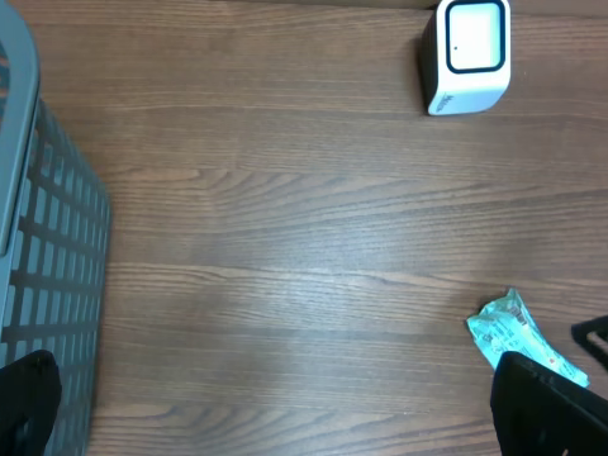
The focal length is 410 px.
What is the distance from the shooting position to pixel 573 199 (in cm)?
55.7

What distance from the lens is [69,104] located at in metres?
0.52

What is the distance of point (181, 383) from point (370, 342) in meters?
0.23

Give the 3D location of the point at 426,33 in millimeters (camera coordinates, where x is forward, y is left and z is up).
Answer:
(544, -156, 251)

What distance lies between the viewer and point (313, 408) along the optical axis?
1.546 feet

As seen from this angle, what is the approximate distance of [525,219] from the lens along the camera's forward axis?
0.54m

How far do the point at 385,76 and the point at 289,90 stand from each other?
133 millimetres

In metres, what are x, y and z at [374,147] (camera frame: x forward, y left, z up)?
(0.545, -0.090, 0.105)

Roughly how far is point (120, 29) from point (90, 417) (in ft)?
1.63

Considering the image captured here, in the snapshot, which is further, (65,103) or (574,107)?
(574,107)

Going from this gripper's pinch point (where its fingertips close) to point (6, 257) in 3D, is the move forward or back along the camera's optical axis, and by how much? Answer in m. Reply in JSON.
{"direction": "forward", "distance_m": 0.116}

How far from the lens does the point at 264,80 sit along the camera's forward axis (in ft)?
1.80

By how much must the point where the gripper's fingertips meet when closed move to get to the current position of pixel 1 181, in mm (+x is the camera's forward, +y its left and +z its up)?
(118, 158, 60)

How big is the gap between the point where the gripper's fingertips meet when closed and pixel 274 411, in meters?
0.41

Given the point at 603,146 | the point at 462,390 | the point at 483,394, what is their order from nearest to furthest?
the point at 483,394, the point at 462,390, the point at 603,146

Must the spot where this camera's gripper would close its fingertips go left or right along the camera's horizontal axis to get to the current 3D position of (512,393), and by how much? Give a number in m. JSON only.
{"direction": "right", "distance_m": 0.047}

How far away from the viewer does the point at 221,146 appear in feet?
1.72

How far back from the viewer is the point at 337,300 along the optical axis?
19.65 inches

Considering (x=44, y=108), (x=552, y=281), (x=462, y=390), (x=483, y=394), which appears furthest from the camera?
(x=552, y=281)

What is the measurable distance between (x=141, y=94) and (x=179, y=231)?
0.638ft

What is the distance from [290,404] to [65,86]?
49.7 cm

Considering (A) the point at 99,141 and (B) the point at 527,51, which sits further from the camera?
(B) the point at 527,51

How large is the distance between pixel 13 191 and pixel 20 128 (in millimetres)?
38

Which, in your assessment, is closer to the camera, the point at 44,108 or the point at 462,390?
the point at 44,108

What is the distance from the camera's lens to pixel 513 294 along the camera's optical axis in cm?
51.6

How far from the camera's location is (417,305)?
507mm

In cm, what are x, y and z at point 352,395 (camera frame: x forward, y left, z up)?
(47.8, -5.5, -19.3)
